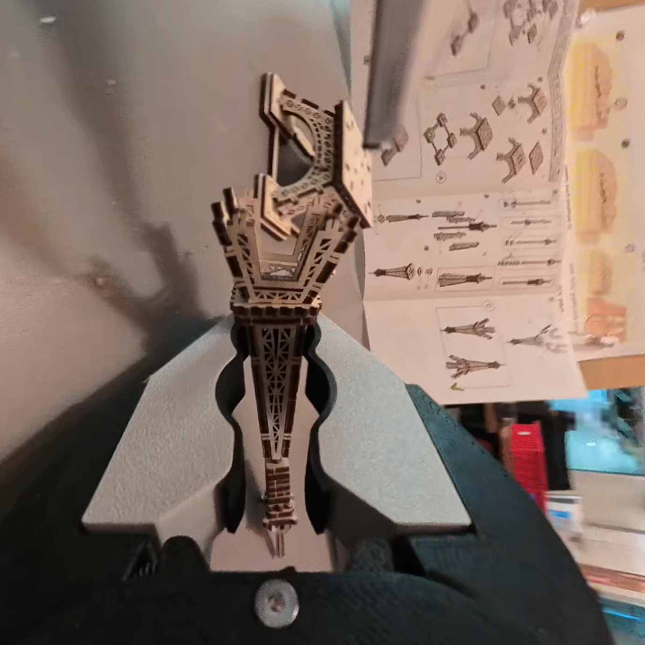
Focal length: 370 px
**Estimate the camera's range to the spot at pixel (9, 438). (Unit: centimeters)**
about 8 centimeters

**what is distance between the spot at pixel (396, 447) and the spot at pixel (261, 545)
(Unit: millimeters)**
about 116 millimeters

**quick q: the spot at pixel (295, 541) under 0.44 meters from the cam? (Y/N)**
Y

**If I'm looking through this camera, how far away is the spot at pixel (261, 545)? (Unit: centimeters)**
about 16 centimeters

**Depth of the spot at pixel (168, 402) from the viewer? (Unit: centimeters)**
about 8 centimeters

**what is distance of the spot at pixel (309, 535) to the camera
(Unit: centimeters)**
about 20 centimeters

